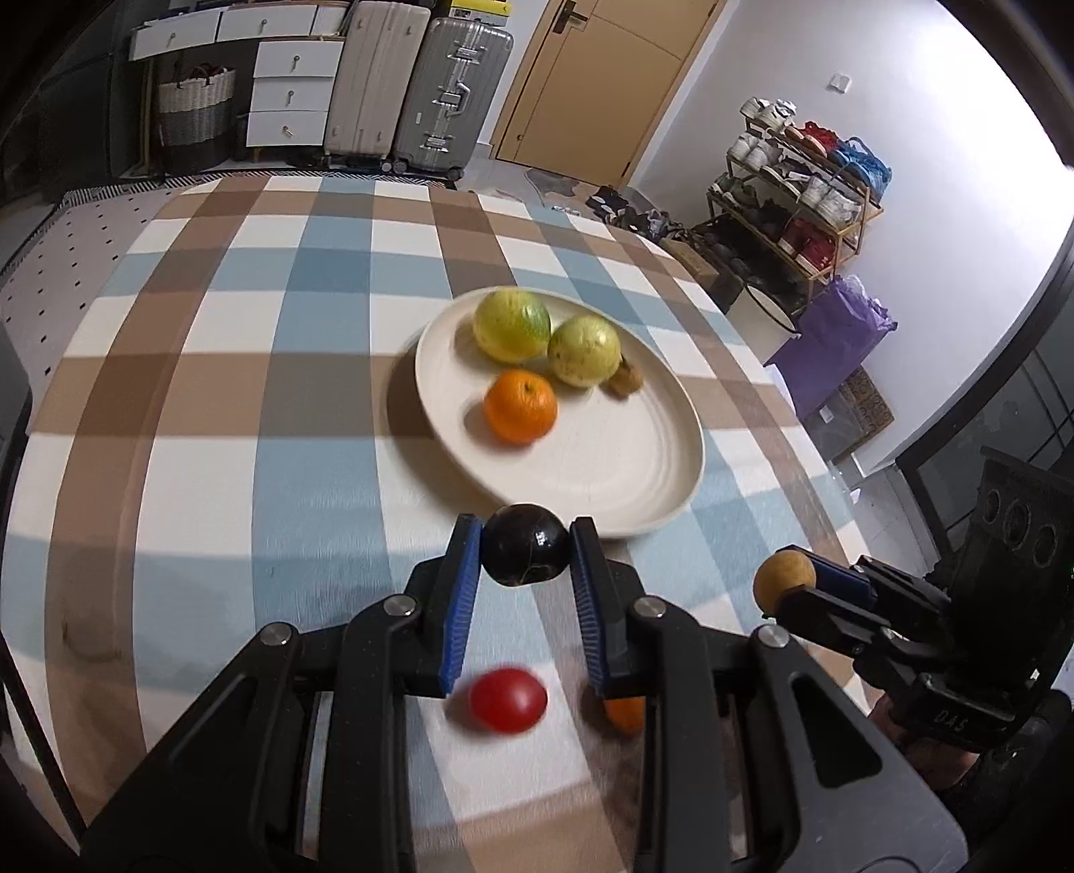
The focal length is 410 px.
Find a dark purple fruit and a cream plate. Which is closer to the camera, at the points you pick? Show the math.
Dark purple fruit: at (523, 540), depth ≈ 11.6 cm
Cream plate: at (617, 462), depth ≈ 26.8 cm
Comparison: 11.6 < 26.8
Closer to the camera: dark purple fruit
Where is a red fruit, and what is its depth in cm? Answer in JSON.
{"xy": [509, 698], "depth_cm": 13.5}
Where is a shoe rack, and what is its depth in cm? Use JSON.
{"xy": [848, 238], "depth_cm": 113.9}
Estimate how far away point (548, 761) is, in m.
0.142
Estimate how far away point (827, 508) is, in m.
0.341
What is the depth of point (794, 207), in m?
1.322
